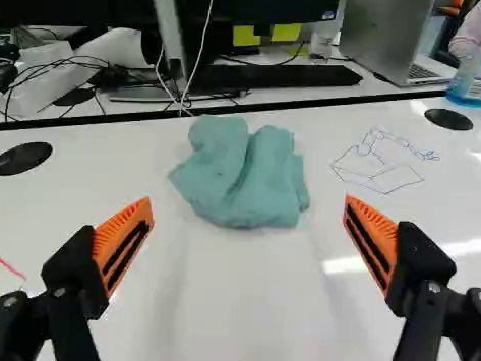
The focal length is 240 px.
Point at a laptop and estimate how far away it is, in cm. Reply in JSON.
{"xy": [387, 11], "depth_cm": 60.7}
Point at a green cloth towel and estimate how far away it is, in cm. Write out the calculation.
Position in the image: (241, 181)
Opposite edges: (173, 170), (302, 174)
Size in the image = sqrt((302 - 173)^2 + (174 - 170)^2) = 129 px
Real size: about 19.7 cm
Distance = focal length * real size / size in the image = 240 * 19.7 / 129 = 36.7 cm
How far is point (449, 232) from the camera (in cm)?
30.3
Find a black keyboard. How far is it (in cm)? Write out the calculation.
Position in the image: (216, 77)
Opposite edges: (193, 78), (361, 78)
Size in the image = 361 - 193 = 168 px
Real size: about 42.4 cm
Distance = focal length * real size / size in the image = 240 * 42.4 / 168 = 60.6 cm
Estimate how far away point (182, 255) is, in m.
0.272
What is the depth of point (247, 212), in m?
0.302
